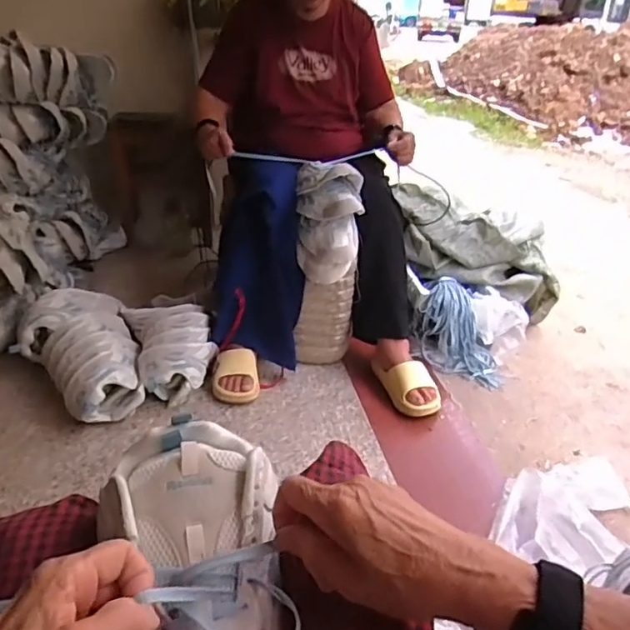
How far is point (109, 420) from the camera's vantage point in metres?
1.18

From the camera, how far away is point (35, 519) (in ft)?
1.38

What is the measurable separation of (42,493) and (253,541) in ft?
2.63

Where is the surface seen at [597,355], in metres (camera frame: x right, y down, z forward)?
(0.827, 0.118, 1.679)

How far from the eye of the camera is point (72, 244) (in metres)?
1.78

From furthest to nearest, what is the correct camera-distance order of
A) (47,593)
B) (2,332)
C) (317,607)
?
(2,332) → (317,607) → (47,593)

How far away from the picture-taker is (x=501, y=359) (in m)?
1.48

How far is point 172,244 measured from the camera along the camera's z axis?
1.92 m

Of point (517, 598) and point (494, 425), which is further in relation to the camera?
point (494, 425)

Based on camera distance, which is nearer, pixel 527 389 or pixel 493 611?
pixel 493 611

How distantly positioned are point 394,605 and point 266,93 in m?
1.34

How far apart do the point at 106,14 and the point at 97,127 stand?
35.8 centimetres

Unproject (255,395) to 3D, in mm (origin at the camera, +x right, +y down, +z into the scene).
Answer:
(-131, 177, 1268)

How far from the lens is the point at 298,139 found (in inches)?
58.01

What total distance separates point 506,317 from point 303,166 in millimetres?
624

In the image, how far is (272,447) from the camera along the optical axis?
1.16 meters

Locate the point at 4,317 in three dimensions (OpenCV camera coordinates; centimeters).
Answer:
(-75.9, 0.7, 140.5)

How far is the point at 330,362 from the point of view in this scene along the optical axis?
4.622 feet

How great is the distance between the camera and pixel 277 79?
1.44 metres

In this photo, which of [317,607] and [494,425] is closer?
[317,607]

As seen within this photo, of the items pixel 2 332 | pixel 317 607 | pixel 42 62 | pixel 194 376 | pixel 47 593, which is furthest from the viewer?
pixel 42 62

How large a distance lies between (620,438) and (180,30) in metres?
1.67

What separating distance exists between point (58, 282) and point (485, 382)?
114.6 cm
